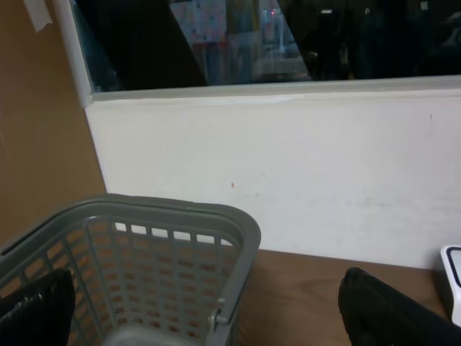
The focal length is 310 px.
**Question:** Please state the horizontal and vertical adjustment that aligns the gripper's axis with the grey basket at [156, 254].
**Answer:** 2.8 in left; 8.9 in down

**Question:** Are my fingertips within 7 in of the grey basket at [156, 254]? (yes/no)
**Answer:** no

